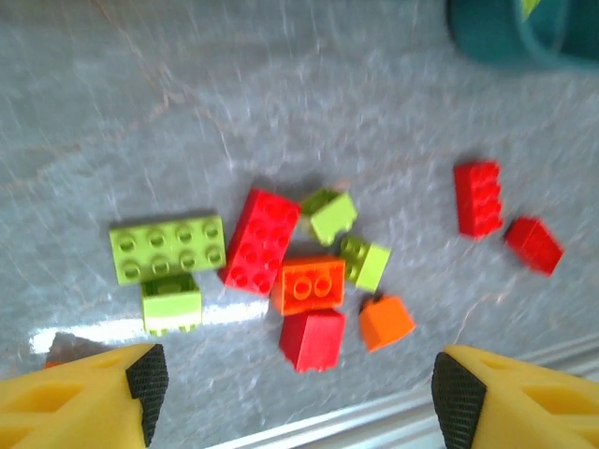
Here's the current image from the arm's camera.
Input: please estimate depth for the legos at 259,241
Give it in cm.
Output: About 23.1cm.
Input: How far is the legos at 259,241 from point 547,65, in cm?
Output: About 22.8cm.
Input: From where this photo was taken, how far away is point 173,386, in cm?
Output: About 24.4cm.
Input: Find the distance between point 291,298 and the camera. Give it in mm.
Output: About 249mm.
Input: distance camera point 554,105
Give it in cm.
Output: About 36.0cm.
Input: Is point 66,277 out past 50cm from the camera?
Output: Nope.
